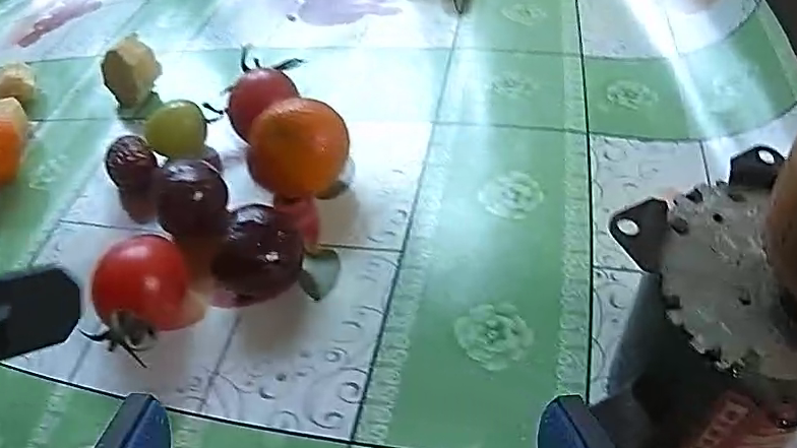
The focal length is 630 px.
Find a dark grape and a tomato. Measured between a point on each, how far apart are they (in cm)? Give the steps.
Dark grape: at (188, 189), depth ≈ 21.5 cm
Tomato: at (137, 281), depth ≈ 18.1 cm
Gap in the image plane ≈ 3.1 cm
Depth gap = 21.5 − 18.1 = 3.4 cm
Distance = √(gap in the image plane² + depth gap²) = √(3.1² + 3.4²) = 4.6 cm
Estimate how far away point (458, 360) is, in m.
0.174
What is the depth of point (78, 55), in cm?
34.5
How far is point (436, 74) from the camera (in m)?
0.270
